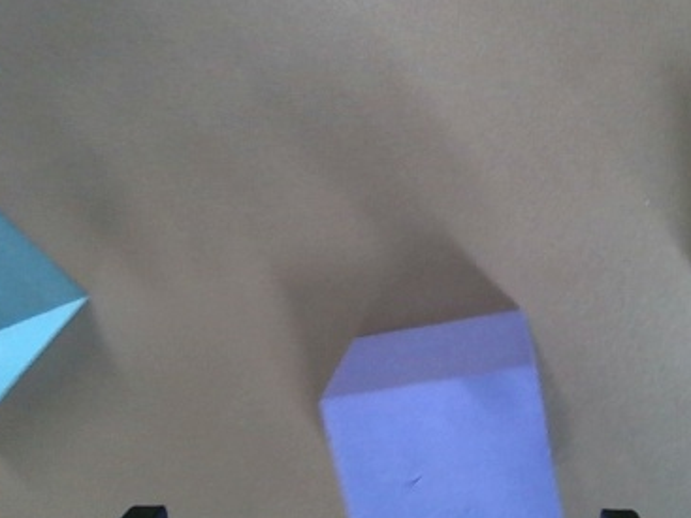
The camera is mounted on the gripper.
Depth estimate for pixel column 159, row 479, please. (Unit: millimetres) approx. 280 millimeters
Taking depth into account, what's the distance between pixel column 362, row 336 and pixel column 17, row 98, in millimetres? approx. 142 millimeters
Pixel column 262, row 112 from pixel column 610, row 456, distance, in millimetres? approx. 170 millimeters
